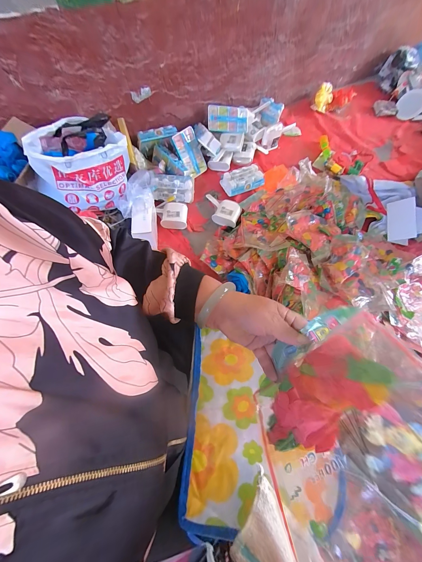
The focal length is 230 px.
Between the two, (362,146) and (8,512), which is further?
(362,146)

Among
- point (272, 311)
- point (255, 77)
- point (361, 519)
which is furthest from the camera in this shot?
point (255, 77)

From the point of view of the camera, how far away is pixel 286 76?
1123 millimetres

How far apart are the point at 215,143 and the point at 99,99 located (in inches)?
18.17

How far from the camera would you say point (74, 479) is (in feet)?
0.501

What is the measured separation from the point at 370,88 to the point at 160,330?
1915mm

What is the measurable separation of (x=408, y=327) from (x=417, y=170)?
0.909 m

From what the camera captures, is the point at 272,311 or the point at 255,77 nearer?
the point at 272,311

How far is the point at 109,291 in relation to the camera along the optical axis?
0.807 ft

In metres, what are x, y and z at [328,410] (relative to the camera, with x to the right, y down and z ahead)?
(0.113, 0.124, 0.219)

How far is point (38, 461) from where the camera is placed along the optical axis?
5.52 inches

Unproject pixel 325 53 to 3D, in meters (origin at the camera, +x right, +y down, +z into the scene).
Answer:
(0.569, -1.132, 1.131)

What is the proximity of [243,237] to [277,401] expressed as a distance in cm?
67.9

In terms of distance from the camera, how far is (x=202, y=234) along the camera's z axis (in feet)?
3.147

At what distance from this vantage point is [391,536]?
1.813ft

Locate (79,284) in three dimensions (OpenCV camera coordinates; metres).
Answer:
(-0.123, 0.004, 0.212)

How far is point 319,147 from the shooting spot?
1.176 m

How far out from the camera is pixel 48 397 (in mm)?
151

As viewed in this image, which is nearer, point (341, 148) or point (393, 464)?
point (393, 464)

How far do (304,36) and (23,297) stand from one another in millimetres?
1494

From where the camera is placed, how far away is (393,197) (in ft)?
3.348

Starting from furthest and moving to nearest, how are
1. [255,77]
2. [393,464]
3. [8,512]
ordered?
[255,77] > [393,464] > [8,512]

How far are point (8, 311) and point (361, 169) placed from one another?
1449mm
